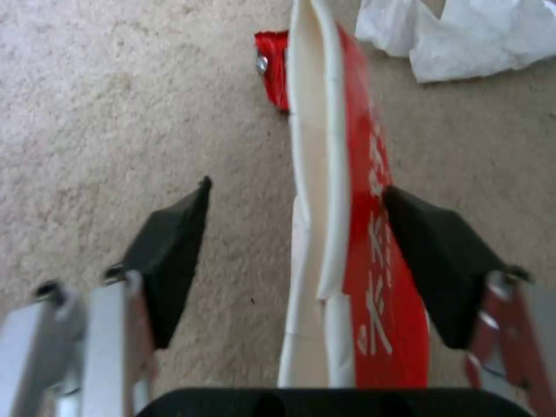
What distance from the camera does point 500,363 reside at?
0.270 ft

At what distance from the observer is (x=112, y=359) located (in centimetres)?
6.8

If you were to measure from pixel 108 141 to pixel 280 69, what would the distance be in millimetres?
132

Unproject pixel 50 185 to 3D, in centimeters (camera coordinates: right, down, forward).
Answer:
(-15.4, -1.3, 18.9)

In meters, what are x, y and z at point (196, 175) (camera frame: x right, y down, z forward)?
(-0.056, -0.018, 0.192)

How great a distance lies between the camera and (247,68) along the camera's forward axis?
23.5cm

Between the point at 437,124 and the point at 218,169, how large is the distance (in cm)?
16.1

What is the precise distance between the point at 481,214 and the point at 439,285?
0.351 ft

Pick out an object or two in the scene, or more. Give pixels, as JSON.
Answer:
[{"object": "flattened red-and-white cup", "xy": [354, 231]}]

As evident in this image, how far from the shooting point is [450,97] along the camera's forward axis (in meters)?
0.216

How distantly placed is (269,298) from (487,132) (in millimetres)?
180

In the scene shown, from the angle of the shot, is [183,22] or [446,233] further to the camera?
[183,22]

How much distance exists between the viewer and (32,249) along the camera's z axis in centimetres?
17.0

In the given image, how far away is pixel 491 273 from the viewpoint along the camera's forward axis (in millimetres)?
84

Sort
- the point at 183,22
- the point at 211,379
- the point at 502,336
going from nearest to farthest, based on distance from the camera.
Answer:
1. the point at 502,336
2. the point at 211,379
3. the point at 183,22

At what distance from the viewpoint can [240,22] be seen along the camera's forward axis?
25.9 cm

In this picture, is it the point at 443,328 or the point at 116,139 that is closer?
the point at 443,328

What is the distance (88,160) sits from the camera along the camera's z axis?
0.198 metres
